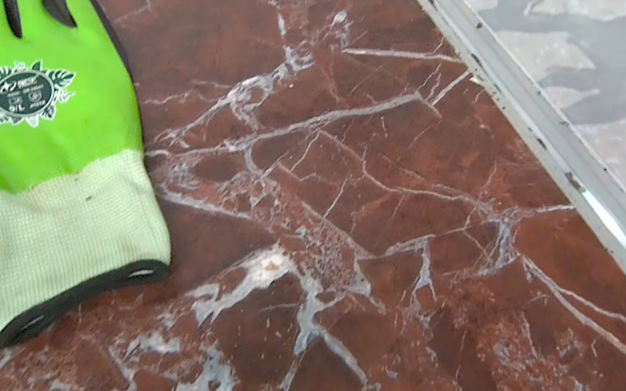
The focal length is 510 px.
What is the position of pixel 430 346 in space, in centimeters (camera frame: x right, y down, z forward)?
(5.7, 6.6, 24.6)

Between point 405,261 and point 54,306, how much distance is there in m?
0.162

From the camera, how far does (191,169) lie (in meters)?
0.288

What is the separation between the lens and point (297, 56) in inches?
13.22

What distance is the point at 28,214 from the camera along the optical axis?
0.832ft

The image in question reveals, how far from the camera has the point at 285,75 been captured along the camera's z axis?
0.327 meters

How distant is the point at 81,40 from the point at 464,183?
23.9 centimetres

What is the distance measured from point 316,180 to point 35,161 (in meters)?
0.144

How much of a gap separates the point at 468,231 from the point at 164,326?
16.0cm

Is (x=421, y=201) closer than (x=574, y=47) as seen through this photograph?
Yes

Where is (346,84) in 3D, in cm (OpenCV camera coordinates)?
(2.3, -6.8, 32.7)

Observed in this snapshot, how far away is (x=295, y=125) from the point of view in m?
0.307

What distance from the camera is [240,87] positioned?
319 mm

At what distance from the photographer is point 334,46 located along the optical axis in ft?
1.127

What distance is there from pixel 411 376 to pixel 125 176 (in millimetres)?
167

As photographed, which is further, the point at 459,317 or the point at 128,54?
the point at 128,54

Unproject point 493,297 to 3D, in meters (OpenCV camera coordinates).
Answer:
(0.093, 0.048, 0.259)

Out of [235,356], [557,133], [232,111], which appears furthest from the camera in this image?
[557,133]

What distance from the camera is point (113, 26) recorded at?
1.114 ft

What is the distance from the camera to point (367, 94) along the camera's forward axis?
32.3 centimetres

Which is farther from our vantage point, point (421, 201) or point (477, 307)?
point (421, 201)

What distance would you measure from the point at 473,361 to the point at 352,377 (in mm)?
58

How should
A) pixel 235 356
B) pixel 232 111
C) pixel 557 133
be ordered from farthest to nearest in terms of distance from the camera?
pixel 557 133 → pixel 232 111 → pixel 235 356
